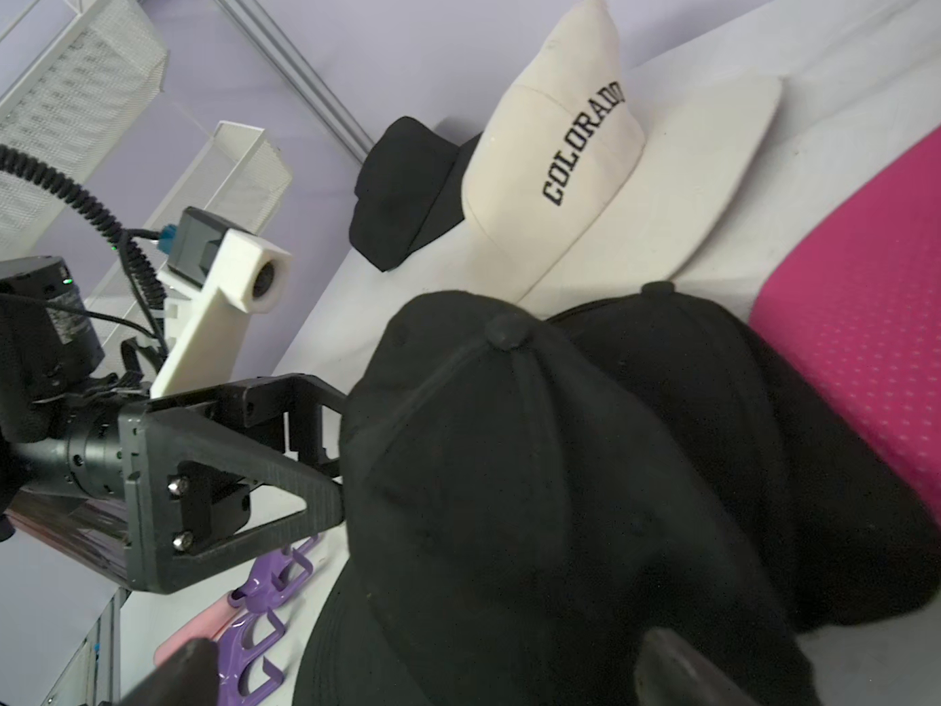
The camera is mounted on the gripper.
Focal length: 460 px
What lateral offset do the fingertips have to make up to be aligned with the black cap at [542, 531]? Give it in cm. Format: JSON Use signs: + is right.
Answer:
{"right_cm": 3.2}
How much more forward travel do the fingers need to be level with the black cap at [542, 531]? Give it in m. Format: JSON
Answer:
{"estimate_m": 0.037}
